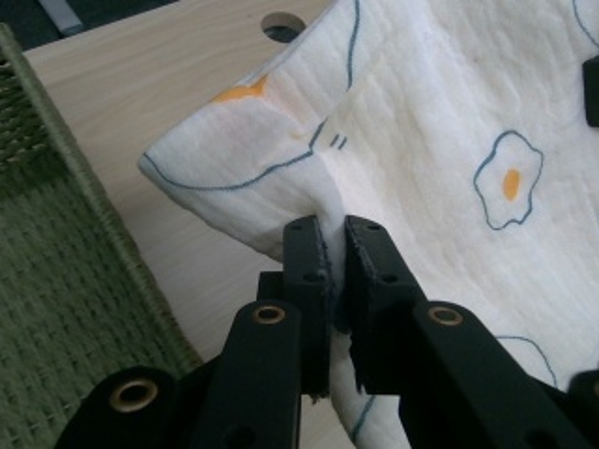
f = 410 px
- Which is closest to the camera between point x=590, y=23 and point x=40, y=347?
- point x=590, y=23
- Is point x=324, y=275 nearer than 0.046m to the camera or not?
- no
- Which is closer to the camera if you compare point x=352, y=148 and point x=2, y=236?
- point x=352, y=148
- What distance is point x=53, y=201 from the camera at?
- approximately 0.305m
